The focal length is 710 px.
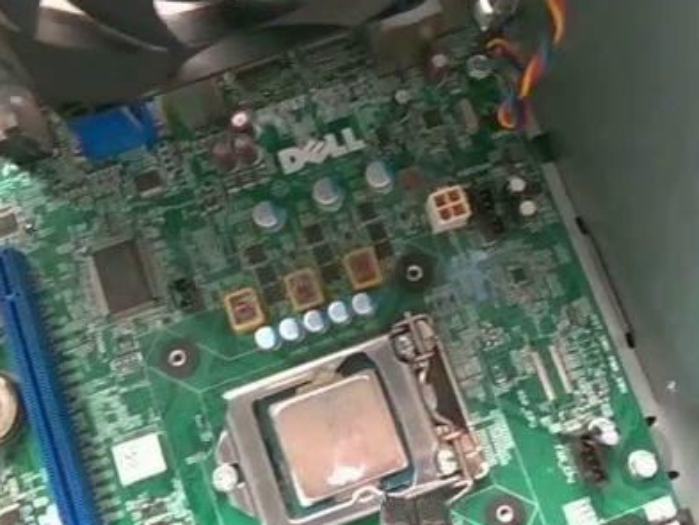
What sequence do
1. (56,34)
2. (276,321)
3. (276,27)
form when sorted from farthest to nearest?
(276,321)
(276,27)
(56,34)

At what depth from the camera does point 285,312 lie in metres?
0.211

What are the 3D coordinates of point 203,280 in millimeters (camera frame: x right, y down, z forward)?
(-44, 5, 215)

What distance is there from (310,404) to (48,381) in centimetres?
7.4

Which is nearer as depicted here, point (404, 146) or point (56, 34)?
point (56, 34)

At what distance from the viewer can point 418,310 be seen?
213mm

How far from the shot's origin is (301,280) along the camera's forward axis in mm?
207

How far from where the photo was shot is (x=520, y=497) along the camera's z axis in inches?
8.02

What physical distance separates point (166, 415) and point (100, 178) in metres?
0.076

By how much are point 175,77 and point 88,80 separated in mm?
21

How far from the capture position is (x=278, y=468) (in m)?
0.202

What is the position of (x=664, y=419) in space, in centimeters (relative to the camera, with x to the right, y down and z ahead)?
(9.8, 4.9, 21.6)

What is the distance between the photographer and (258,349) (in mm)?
211

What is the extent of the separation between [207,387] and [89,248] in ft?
0.183

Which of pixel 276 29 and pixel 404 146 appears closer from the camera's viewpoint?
pixel 276 29

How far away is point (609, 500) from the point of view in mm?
203

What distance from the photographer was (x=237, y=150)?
210mm
